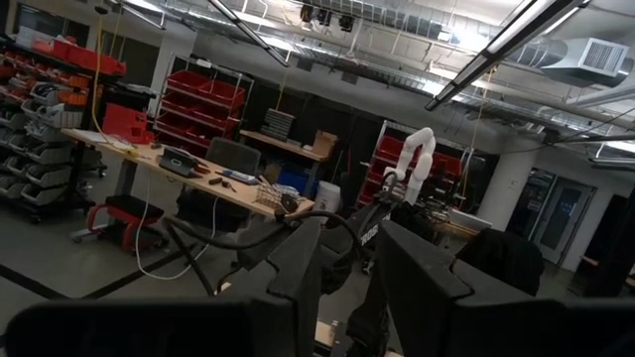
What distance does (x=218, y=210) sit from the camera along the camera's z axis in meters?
2.41

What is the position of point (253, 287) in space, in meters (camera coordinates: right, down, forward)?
(-0.013, 0.021, 0.063)

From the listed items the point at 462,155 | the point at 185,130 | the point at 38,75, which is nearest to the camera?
the point at 38,75

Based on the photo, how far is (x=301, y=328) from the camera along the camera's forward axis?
7.1 cm

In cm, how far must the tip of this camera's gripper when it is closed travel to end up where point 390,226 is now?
1.8

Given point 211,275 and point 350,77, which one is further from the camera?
point 350,77

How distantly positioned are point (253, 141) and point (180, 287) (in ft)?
8.70

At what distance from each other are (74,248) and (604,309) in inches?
116.89

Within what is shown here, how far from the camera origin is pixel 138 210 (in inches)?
97.86

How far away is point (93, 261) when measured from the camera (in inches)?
88.52

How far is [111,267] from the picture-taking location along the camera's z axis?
88.62 inches

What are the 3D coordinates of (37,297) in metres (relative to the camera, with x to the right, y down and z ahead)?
(-1.589, 0.651, 1.790)

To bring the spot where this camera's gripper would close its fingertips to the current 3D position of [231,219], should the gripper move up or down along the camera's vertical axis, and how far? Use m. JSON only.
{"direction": "down", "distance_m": 0.277}

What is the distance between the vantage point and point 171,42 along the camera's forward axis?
5038mm

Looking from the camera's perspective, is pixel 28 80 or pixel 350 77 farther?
pixel 350 77

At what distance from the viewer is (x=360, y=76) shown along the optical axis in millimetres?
4808

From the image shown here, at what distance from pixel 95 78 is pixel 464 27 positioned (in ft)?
10.74

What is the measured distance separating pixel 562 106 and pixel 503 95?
2.094ft

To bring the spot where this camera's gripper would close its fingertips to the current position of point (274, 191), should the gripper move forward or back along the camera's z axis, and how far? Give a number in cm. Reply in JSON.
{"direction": "forward", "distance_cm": 215.9}

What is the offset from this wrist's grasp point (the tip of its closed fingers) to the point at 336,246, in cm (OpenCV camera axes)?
(1.4, 7.0, 33.2)

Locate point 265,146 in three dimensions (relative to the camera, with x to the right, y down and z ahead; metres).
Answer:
(-0.767, -0.499, 4.569)

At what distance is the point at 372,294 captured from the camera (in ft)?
2.19

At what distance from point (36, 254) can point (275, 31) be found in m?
3.78

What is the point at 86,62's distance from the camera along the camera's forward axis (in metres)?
2.35

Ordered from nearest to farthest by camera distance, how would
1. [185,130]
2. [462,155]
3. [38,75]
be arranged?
[38,75] → [462,155] → [185,130]

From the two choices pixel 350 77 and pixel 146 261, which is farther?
pixel 350 77

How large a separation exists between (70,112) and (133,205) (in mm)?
826
